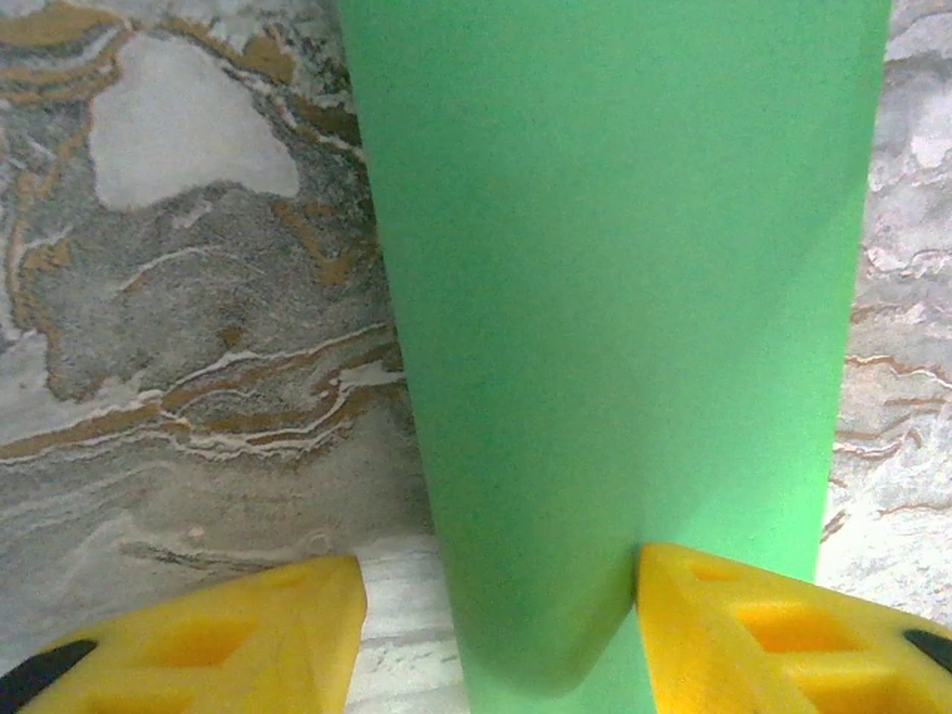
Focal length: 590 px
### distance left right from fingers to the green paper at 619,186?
That's 1.7 centimetres to the right.

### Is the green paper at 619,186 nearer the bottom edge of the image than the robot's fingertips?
No.

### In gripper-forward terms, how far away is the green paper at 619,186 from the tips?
Roughly 1.3 centimetres ahead of the tips.

